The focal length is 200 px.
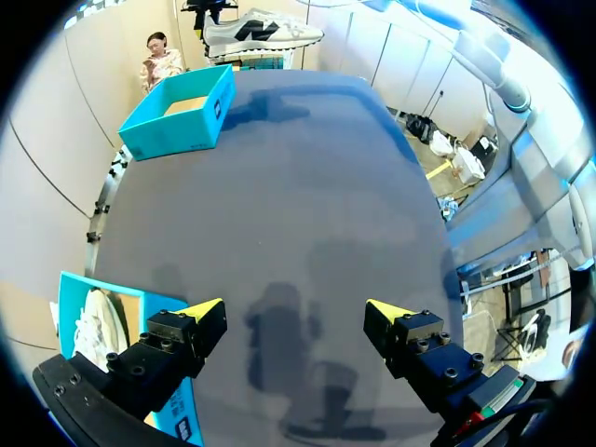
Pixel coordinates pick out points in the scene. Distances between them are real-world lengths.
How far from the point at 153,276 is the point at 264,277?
0.249 metres

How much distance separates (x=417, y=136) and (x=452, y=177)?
2.122 ft

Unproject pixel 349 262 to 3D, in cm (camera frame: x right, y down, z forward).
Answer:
(10.8, 6.9, 38.3)

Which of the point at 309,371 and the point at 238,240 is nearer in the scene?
the point at 309,371

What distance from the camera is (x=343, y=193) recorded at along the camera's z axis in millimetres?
454

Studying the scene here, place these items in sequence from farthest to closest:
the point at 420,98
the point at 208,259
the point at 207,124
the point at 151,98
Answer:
1. the point at 420,98
2. the point at 151,98
3. the point at 207,124
4. the point at 208,259

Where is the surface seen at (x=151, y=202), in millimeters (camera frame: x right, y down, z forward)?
(-375, -66, 407)

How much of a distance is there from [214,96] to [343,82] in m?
0.668

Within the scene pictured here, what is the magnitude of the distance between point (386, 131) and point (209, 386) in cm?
87.6

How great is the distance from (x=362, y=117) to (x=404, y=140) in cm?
17.5

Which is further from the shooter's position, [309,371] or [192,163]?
[192,163]

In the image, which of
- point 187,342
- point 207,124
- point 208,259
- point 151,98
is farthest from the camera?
point 151,98

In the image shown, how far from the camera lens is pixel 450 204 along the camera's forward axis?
3.200 feet

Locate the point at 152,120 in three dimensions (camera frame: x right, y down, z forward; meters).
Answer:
(-0.372, -0.278, 0.350)

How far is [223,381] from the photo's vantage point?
0.264 meters

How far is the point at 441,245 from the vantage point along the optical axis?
0.416 metres

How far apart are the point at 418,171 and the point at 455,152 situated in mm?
2296

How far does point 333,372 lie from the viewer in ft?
0.945

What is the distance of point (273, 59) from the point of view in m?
1.435

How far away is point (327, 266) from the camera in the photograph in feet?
1.235

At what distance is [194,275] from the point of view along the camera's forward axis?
1.137ft

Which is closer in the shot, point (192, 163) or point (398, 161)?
point (192, 163)

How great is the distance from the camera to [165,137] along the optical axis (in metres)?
0.414
